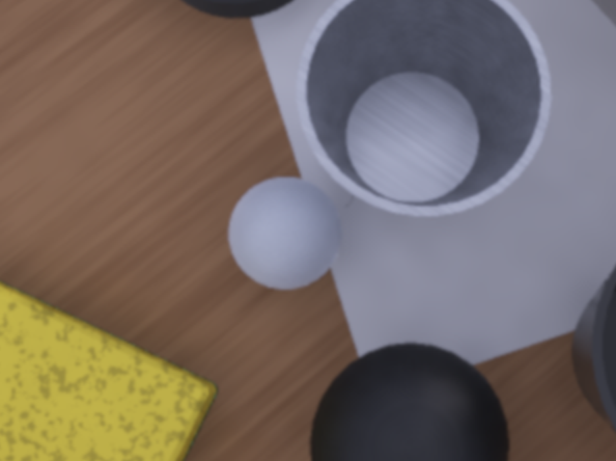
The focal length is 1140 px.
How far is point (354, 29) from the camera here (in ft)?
1.239

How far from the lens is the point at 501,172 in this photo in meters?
0.362

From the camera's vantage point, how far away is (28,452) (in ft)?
1.293

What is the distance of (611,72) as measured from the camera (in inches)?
16.97

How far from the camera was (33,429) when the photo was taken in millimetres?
395

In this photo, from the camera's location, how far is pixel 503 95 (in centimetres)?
39.1

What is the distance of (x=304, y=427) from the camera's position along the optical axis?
42.1 cm

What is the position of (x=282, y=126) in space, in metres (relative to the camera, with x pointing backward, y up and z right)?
(-0.435, 0.040, -0.009)

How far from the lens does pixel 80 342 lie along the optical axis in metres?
0.398

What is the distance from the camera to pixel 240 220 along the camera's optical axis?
0.397 meters
